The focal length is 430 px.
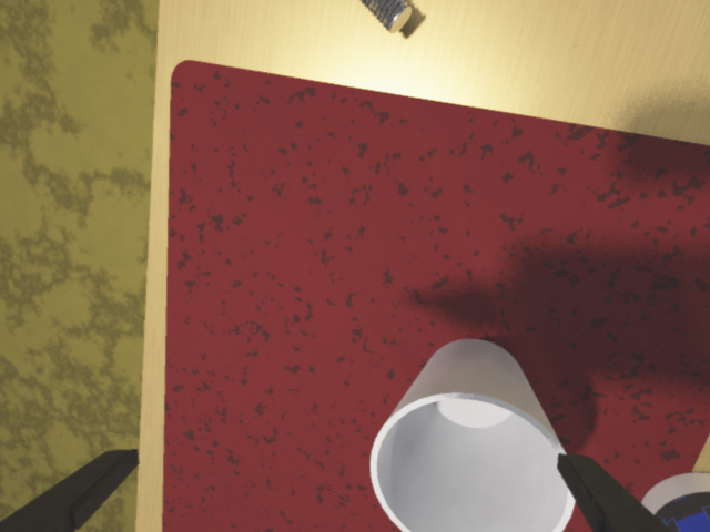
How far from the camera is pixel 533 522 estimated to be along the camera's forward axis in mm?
196

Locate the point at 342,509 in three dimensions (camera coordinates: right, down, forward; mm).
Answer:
(-9, 185, 325)

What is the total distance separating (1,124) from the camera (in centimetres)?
118.7

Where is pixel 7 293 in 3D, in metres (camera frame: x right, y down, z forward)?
(-1.027, 0.081, 1.347)

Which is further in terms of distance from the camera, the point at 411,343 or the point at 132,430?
the point at 132,430

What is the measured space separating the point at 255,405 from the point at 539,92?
0.280 m

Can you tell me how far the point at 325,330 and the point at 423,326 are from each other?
0.067 m

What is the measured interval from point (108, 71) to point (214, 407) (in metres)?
1.030

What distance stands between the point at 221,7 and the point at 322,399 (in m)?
0.257

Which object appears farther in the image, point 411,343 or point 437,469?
point 411,343

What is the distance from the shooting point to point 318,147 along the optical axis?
0.846 ft

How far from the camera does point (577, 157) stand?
0.713 feet

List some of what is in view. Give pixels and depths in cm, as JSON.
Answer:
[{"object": "cup", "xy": [470, 449], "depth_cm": 25.6}]

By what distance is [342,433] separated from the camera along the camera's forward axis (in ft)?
1.008

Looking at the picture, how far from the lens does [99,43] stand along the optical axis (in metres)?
1.041

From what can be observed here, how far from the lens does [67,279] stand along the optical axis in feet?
4.148

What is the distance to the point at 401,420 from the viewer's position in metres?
0.227
